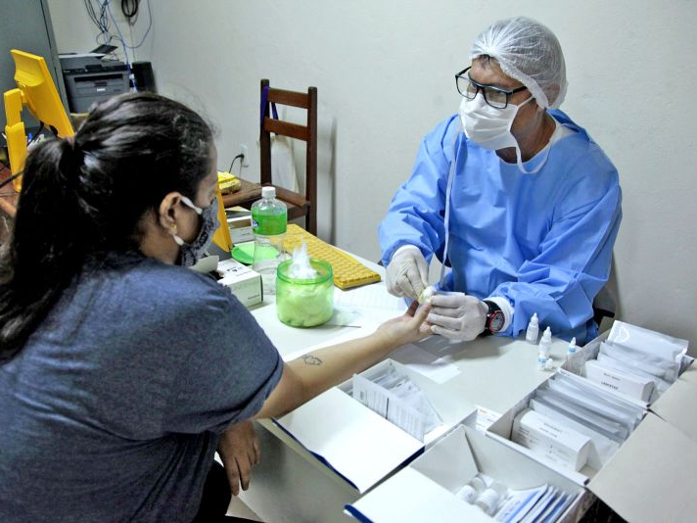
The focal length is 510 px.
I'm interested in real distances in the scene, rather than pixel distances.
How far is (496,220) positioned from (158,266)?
3.17 feet

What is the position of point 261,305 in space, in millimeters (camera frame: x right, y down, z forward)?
(-225, 113, 1327)

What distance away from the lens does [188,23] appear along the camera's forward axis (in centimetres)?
313

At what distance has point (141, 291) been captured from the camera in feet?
2.26

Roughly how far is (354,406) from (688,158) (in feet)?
4.23

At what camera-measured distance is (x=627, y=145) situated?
160cm

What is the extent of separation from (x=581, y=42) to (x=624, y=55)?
0.14 metres

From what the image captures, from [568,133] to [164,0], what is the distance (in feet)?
9.36

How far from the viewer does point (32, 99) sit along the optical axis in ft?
5.94

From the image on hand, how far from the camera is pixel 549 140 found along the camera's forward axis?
52.6 inches

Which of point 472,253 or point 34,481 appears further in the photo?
point 472,253

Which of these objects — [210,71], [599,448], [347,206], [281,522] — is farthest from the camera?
[210,71]

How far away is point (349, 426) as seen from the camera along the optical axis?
847 mm

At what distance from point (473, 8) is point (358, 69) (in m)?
0.63

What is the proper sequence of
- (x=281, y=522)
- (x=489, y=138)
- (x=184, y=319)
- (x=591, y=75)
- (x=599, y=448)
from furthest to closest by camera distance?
(x=591, y=75) > (x=489, y=138) > (x=281, y=522) > (x=599, y=448) > (x=184, y=319)

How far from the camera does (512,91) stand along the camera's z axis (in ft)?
4.12

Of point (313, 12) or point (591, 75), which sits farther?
point (313, 12)

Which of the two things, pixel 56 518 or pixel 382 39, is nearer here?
pixel 56 518

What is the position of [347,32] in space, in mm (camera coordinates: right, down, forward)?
(-7, -1031, 2307)

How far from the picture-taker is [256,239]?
5.08ft

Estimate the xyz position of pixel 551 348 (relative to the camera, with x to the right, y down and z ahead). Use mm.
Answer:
(470, 201, 1184)

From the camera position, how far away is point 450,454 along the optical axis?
810 millimetres

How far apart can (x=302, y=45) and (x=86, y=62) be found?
4.29ft
